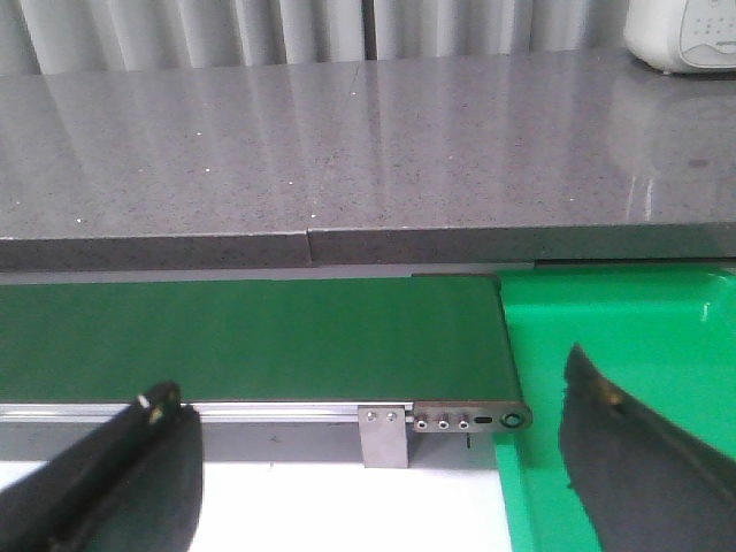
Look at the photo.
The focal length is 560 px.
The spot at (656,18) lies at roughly 0.821 metres from the camera.
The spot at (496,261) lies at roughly 0.563 metres from the camera.
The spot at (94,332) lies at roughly 0.482 metres from the camera.
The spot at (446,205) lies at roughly 0.578 metres from the camera.
